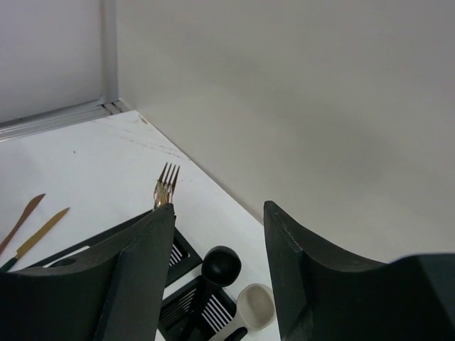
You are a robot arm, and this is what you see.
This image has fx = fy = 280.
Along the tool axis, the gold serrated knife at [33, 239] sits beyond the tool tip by 0.127m.
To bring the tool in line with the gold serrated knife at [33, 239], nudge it left.
